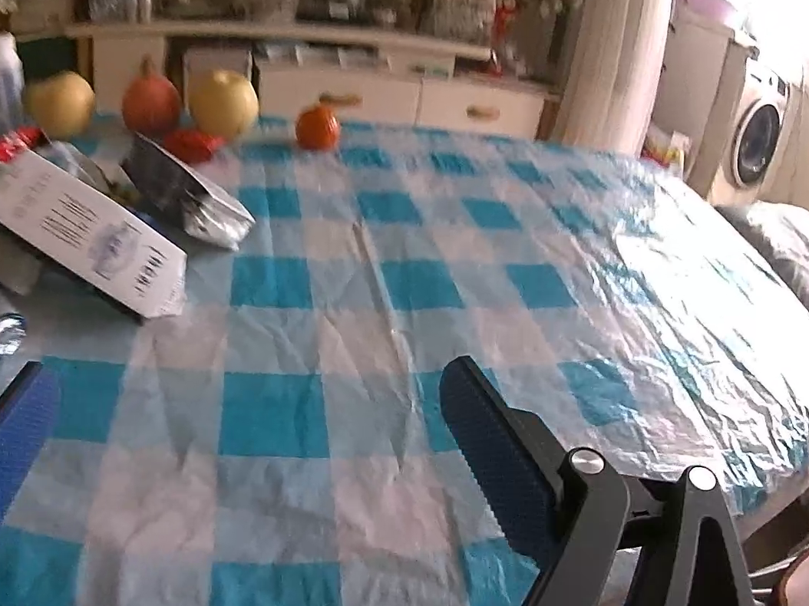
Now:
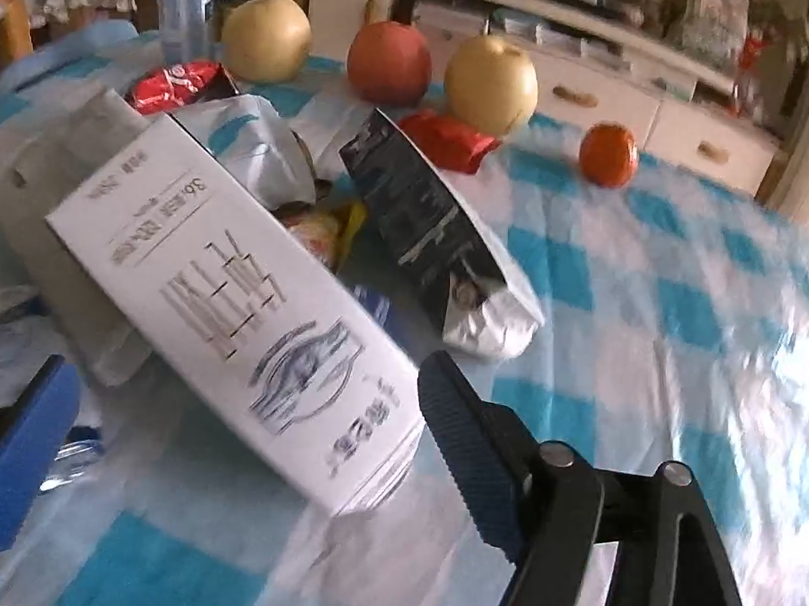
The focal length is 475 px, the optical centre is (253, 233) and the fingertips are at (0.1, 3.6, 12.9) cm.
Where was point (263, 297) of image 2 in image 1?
[87, 218]
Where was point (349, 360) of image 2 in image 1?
[135, 239]
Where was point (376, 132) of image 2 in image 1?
[137, 147]
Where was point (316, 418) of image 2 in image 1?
[125, 268]
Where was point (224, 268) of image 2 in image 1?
[67, 209]
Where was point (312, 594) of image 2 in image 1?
[153, 366]
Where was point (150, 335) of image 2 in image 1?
[40, 245]
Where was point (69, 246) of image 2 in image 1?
out of view
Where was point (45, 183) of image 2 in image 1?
out of view
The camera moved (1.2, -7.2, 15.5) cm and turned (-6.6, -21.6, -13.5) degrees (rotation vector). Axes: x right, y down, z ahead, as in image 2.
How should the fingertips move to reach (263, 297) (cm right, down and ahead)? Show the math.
In image 1: (87, 218)
Lens distortion: small
Corrected for the turn = (87, 218) rotated by (6.6, 21.6, 13.5) degrees = (284, 149)
Parallax in y = 149 - 297 = -148 px
Pixels from centre = 149 - 233 = -84 px
Depth = (focal length · move down - pixels from centre · move ahead) / parallax = (475 · (-7.2) - (-84) · 15.5) / (-148) = (-3420 - (-1302)) / (-148) = -2118 / (-148) = 14.3 cm
Right of the camera = (x - centre x) · depth / focal length = (263 - 253) · 14.3 / 475 = 0.3 cm
Down from the camera = (y - centre y) · depth / focal length = (297 - 233) · 14.3 / 475 = 1.9 cm
From the fingertips = (right, down, depth) - fingertips = (0.3, 1.9, 14.3) - (0.1, 3.6, 12.9) = (0.2, -1.7, 1.4) cm
Between the fingers? no
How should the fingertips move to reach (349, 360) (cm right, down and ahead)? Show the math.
In image 1: (135, 239)
Lens distortion: small
Corrected for the turn = (135, 239) rotated by (6.6, 21.6, 13.5) degrees = (324, 178)
Parallax in y = 178 - 360 = -182 px
Pixels from centre = 178 - 233 = -55 px
Depth = (focal length · move down - pixels from centre · move ahead) / parallax = (475 · (-7.2) - (-55) · 15.5) / (-182) = (-3420 - (-852.5)) / (-182) = -2567.5 / (-182) = 14.1 cm
Right of the camera ≈ 3.0 cm
Down from the camera ≈ 3.9 cm
From the fingertips = (right, down, depth) - fingertips = (3.0, 3.9, 14.1) - (0.1, 3.6, 12.9) = (2.9, 0.3, 1.2) cm
Between the fingers? maybe
